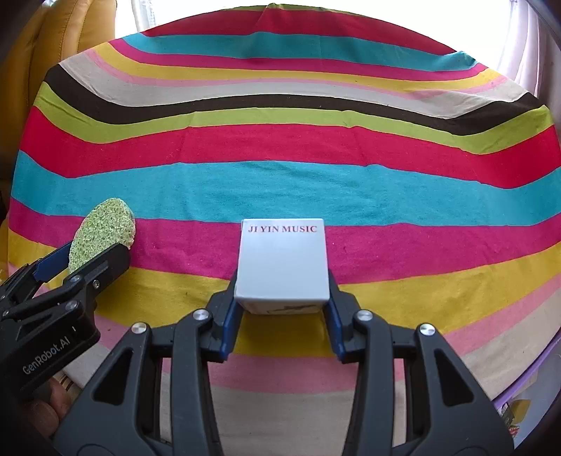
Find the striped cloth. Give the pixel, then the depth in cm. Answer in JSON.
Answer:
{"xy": [281, 189], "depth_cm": 16.7}

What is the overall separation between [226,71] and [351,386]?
1.547 feet

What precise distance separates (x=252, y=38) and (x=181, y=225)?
1.380ft

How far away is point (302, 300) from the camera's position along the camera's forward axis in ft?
0.273

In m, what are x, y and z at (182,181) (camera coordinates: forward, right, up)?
(0.174, -0.090, 0.032)

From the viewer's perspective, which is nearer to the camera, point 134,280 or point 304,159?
point 134,280

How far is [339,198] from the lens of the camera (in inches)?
6.40

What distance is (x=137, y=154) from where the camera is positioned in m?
0.203

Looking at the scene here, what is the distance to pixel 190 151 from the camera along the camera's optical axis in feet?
0.649

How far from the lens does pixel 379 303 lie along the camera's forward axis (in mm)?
117

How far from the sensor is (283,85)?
0.973ft

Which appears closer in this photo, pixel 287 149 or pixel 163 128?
pixel 287 149

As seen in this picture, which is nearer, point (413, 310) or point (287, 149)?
point (413, 310)

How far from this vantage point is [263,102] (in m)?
0.257

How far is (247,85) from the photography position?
29.9 centimetres

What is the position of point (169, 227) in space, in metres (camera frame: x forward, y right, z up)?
(0.147, -0.088, -0.007)

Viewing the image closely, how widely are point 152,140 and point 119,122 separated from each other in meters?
0.124

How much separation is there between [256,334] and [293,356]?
0.025 m
